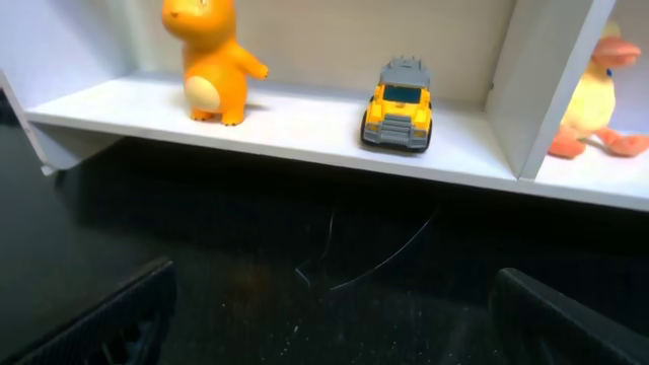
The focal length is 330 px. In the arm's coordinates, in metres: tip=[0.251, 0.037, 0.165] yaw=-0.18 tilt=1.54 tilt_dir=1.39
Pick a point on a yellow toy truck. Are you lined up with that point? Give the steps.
Yellow toy truck: at (403, 101)
Spot straight below the gripper: below the image
Error right in the image ≈ 0.062 m
Error up in the image ≈ 0.225 m
Image right, in the arm's axes = (cos(yaw), sin(yaw)) = (cos(-0.18), sin(-0.18)) = (0.984, -0.179)
Image up, in the arm's axes = (-sin(yaw), cos(yaw)) = (0.179, 0.984)
Move = error right · image right + error up · image up = 0.062 · (0.984, -0.179) + 0.225 · (0.179, 0.984) = (0.101, 0.210) m
New position = tip + move = (0.251, 0.037) + (0.101, 0.210) = (0.352, 0.247) m
Distance to move = √(0.101² + 0.210²) = 0.233 m
Lined up (within 0.02 m)? 0.233 ≥ 0.02, so no
